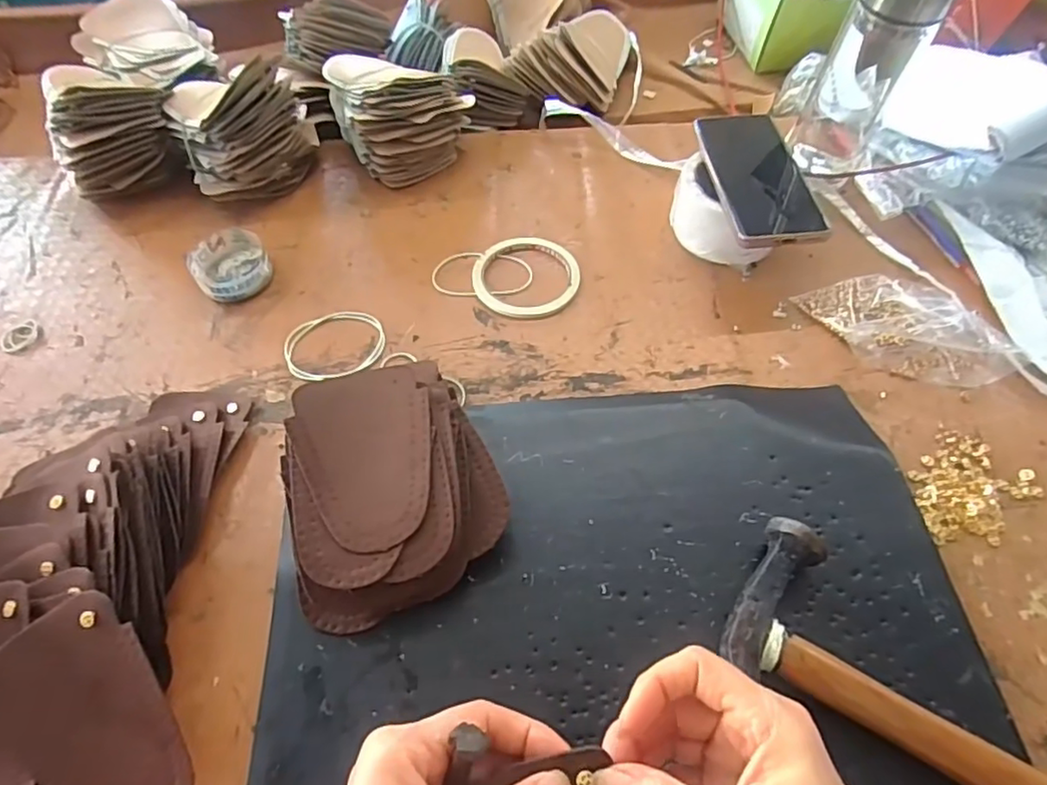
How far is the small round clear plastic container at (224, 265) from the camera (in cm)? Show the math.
Edge pixels: (197, 285), (263, 245)
True span ~ 6.9 cm
Apparent span = sqrt((263 - 197)**2 + (285 - 245)**2) = 77 px
Focal length ~ 610 px
Distance = focal length * true span / apparent span = 610 * 6.9 / 77 = 54.7 cm
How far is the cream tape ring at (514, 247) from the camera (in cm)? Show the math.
Edge pixels: (471, 278), (581, 278)
True span ~ 9.8 cm
Apparent span = 581 - 471 = 110 px
Distance = focal length * true span / apparent span = 610 * 9.8 / 110 = 54.3 cm
